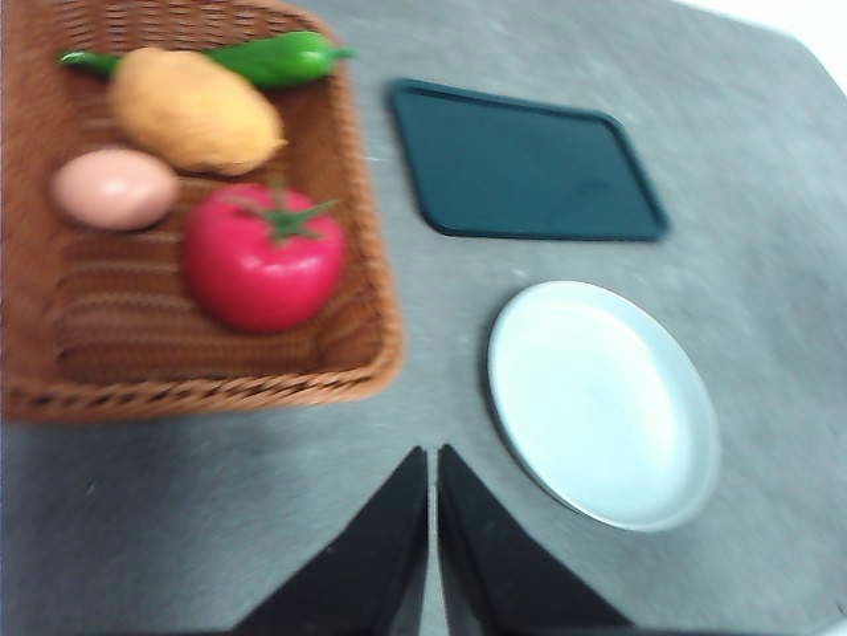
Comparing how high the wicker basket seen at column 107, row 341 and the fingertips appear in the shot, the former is higher.
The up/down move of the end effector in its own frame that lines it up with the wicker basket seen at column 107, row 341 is 0.050 meters down.
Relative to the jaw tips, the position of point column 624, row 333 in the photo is higher.
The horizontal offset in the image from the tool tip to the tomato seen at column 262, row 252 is 0.085 meters to the left.
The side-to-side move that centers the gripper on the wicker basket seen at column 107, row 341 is 0.171 meters to the left.
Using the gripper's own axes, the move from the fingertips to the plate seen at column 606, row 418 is 0.124 meters to the right, 0.148 meters down and 0.277 meters forward.
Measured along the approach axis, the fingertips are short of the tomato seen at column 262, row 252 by 0.182 meters.
